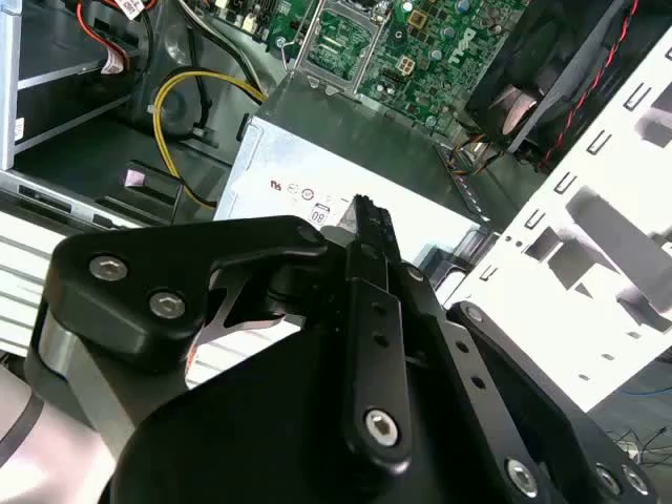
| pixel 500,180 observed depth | 270 millimeters |
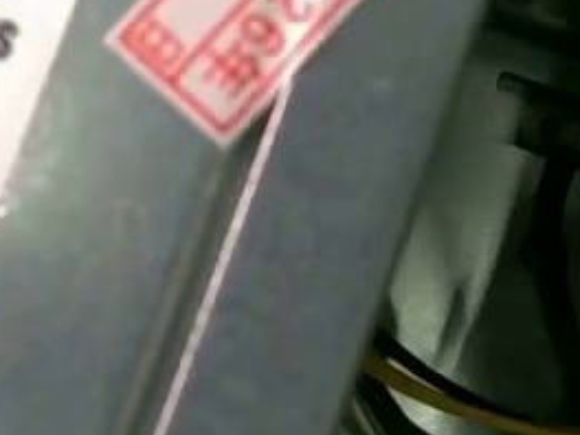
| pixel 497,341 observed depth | 190 millimeters |
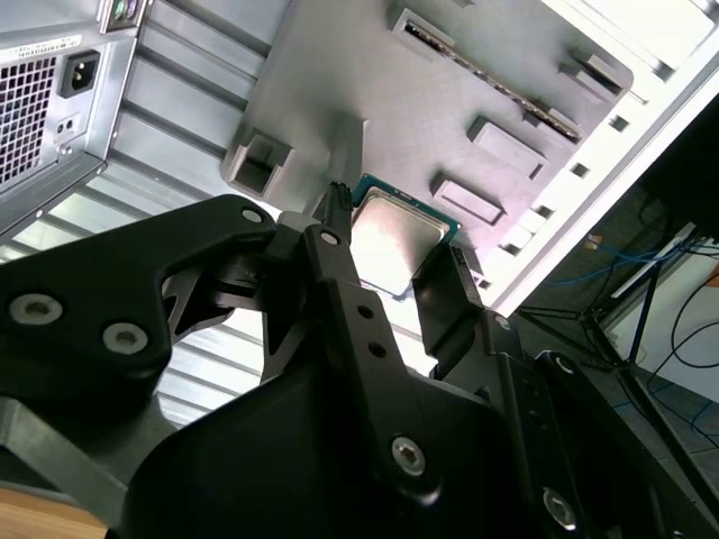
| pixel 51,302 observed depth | 64 millimeters |
